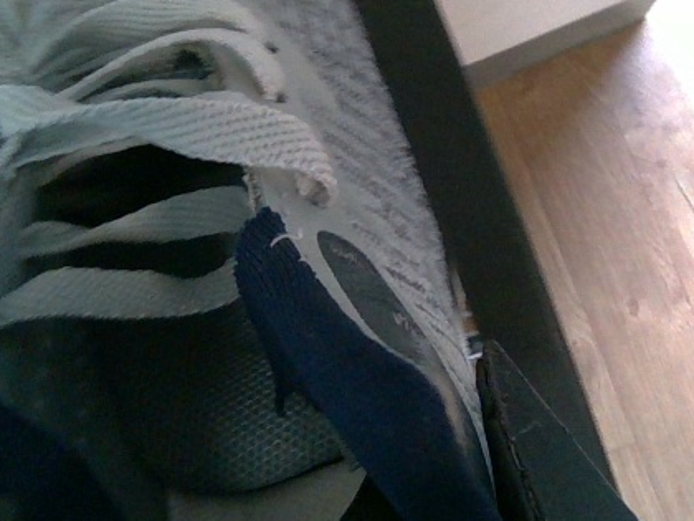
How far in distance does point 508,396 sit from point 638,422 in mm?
686

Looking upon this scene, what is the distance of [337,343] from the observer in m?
0.070

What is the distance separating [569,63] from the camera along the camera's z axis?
25.95 inches

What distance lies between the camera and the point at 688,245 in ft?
2.157

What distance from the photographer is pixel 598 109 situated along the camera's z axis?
65.8 centimetres

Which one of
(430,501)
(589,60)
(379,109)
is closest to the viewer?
(430,501)

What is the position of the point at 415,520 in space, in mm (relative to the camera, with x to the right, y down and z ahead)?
(7, 25, 65)

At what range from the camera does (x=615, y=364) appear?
683 millimetres

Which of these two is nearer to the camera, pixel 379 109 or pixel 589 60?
pixel 379 109

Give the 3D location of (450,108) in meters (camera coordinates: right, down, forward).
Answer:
(0.023, -0.034, 0.146)

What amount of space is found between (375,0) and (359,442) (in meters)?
0.117

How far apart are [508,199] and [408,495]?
0.286ft

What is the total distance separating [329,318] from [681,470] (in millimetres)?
736

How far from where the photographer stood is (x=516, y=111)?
0.673 m

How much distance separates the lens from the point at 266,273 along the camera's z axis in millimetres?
73

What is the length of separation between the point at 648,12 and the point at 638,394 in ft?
1.304

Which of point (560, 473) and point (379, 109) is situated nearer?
point (560, 473)

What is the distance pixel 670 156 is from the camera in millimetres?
650

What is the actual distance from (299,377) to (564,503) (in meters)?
0.030

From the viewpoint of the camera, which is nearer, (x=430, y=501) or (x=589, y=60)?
(x=430, y=501)

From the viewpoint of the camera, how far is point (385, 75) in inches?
5.89

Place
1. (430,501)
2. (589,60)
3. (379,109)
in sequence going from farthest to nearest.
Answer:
(589,60), (379,109), (430,501)

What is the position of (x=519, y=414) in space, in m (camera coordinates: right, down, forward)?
(0.021, 0.018, 0.078)
